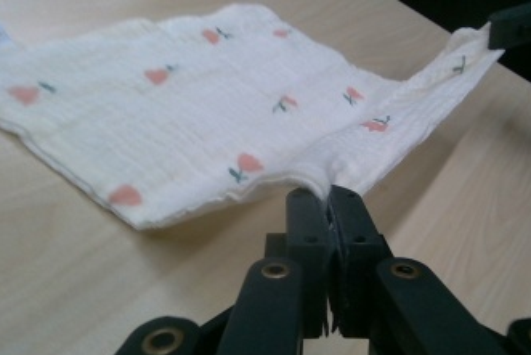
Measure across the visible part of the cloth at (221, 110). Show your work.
True span ≈ 29.8 cm
Opposite edges: (24, 143), (486, 67)
Apparent span = √((486 - 24)² + (143 - 67)²) = 468 px
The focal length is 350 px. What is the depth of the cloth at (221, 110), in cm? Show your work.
Depth = focal length · true span / apparent span = 350 · 29.8 / 468 = 22.3 cm
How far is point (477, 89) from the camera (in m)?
0.416
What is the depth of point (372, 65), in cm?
36.8
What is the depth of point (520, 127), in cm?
38.1
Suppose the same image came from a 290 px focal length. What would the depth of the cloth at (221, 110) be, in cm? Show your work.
Depth = focal length · true span / apparent span = 290 · 29.8 / 468 = 18.5 cm
